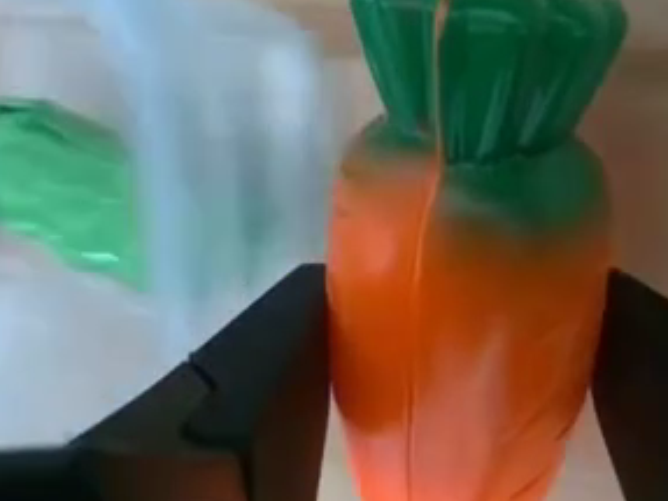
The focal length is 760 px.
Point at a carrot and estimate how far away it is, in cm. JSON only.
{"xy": [468, 264], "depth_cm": 7.8}
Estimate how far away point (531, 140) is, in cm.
7.9
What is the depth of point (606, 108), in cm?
11.3
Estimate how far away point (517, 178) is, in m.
0.079
